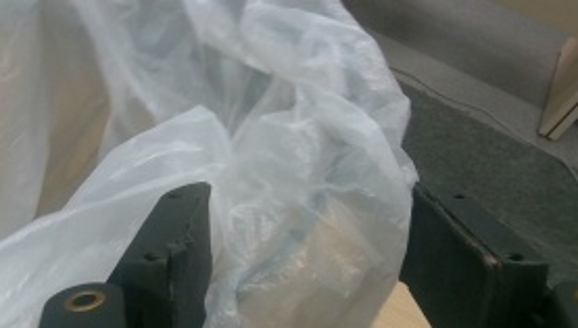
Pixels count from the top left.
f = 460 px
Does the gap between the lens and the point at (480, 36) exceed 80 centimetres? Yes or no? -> yes
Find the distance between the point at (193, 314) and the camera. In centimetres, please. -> 8 centimetres
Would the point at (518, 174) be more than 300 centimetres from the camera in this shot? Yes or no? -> no
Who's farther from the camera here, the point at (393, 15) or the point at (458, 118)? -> the point at (393, 15)
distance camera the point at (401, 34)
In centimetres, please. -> 174 centimetres
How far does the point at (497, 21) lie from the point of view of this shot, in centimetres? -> 192 centimetres
